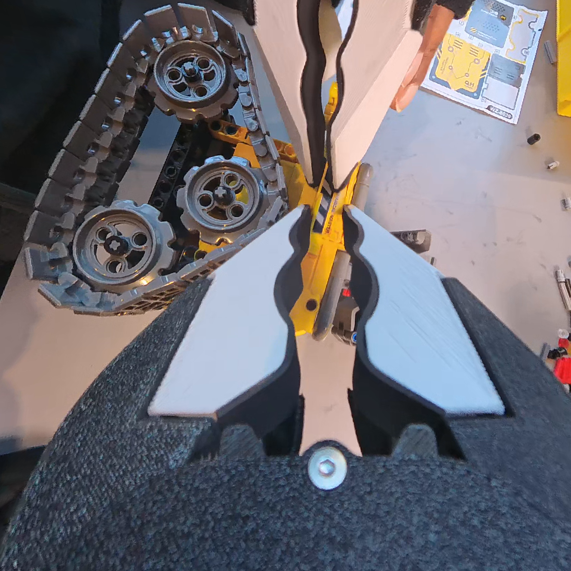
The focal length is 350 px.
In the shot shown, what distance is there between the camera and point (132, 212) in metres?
0.144

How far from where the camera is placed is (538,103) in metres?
0.280

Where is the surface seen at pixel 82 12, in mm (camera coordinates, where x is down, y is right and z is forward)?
(-195, -141, 244)

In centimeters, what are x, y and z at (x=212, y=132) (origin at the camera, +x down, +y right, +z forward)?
(-7.3, -3.3, 16.1)

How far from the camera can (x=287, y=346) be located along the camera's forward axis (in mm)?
78

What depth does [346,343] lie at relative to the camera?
259mm

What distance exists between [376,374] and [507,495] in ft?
0.091

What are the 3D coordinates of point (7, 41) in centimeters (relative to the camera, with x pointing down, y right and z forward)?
(-14.2, -15.7, 20.6)

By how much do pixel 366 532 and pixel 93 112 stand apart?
0.163 m

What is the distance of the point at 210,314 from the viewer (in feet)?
0.289

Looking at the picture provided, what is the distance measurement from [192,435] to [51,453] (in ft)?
0.075

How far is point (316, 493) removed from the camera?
0.053m

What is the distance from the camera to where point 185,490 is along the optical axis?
55 millimetres

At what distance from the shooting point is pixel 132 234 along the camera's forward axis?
14.7 centimetres

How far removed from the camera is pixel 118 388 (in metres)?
0.075

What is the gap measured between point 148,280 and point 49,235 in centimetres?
3.9
